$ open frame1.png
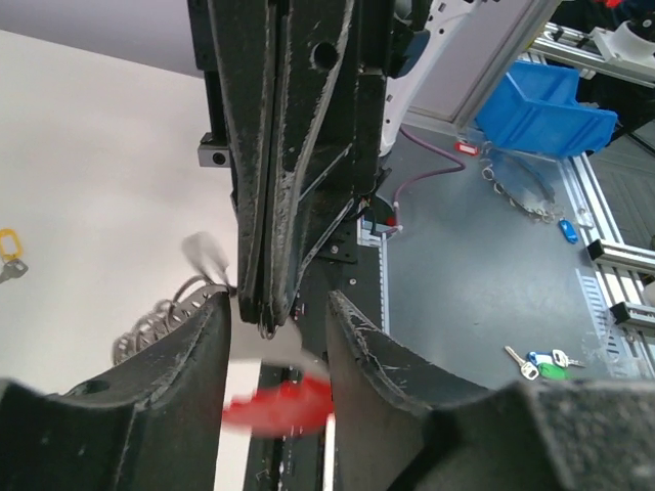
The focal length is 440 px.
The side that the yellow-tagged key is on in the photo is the left.
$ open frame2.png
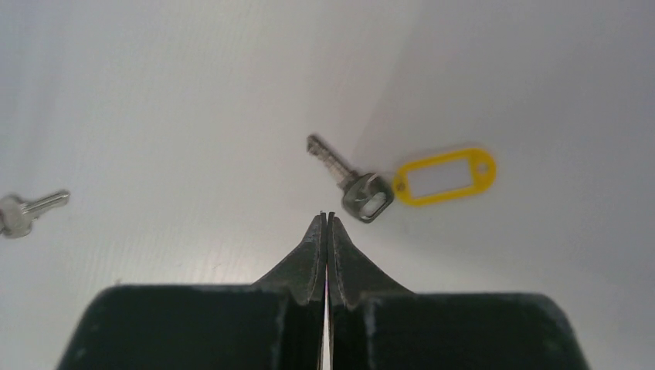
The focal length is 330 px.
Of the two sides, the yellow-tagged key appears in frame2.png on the right.
